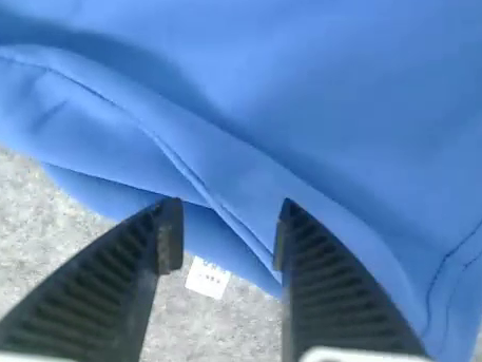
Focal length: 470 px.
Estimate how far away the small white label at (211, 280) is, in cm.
19.3
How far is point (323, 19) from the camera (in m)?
0.14
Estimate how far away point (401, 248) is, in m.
0.17
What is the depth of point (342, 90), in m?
0.15
